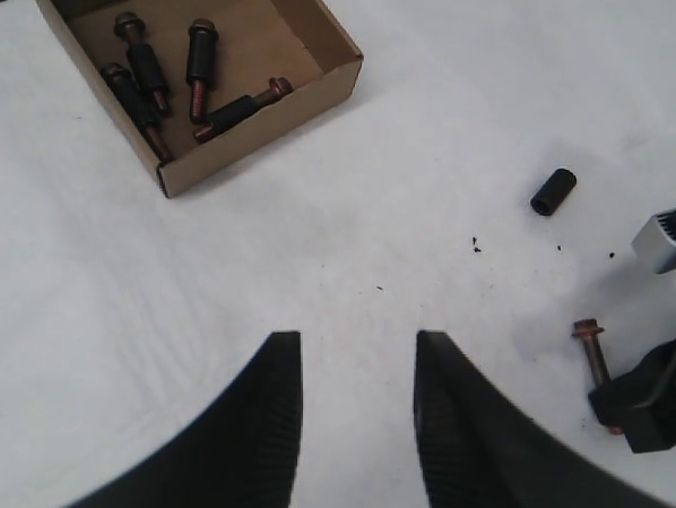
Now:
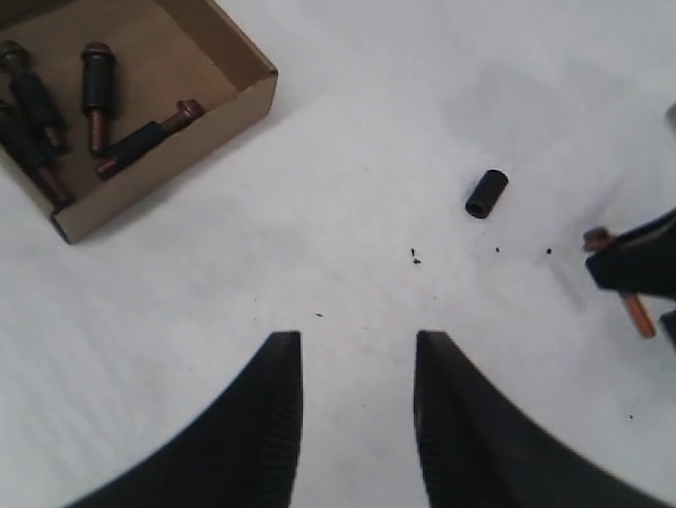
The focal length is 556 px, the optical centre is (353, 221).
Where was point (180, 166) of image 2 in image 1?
[267, 138]
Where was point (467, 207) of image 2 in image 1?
[532, 203]
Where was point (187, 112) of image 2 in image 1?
[277, 89]
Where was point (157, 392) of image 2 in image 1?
[229, 337]
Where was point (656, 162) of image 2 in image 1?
out of view
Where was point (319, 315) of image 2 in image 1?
[379, 288]
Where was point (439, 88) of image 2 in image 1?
[516, 85]
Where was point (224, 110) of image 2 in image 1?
[312, 89]
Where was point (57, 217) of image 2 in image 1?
[161, 171]
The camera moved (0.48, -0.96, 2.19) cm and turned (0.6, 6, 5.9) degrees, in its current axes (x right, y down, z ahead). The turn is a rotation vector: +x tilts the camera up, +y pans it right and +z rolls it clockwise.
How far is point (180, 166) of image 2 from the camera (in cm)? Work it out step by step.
Match in image 1: (267, 138)
Lens distortion: small
With the camera's turn undone = (267, 138) rotated by (-0.6, -6, -5.9) degrees = (198, 155)
Shift in x = 198 - 180 = 18 px
Pixels from centre = 198 - 353 = -155 px
Depth = (focal length × move right - pixels from centre × move ahead) / shift = (556 × 0.48 - (-155) × 2.19) / 18 = (266.88 - (-339.45)) / 18 = 606.33 / 18 = 33.7 cm
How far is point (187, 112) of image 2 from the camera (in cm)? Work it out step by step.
Match in image 1: (277, 89)
Lens distortion: small
With the camera's turn undone = (277, 89) rotated by (-0.6, -6, -5.9) degrees = (204, 104)
Shift in x = 204 - 187 = 17 px
Pixels from centre = 204 - 353 = -149 px
Depth = (focal length × move right - pixels from centre × move ahead) / shift = (556 × 0.48 - (-149) × 2.19) / 17 = (266.88 - (-326.31)) / 17 = 593.19 / 17 = 34.9 cm
